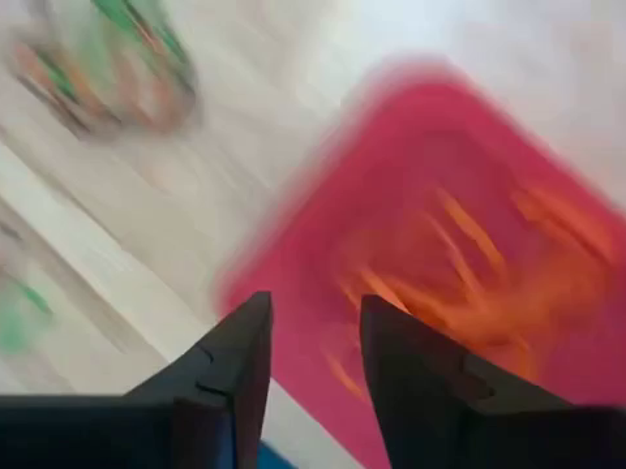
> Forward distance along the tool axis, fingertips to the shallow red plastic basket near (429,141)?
about 9.9 cm
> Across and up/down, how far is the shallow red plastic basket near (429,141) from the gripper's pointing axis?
right 5.8 cm, up 2.9 cm
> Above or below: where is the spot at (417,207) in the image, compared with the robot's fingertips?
above
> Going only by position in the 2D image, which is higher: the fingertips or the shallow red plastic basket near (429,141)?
the shallow red plastic basket near (429,141)
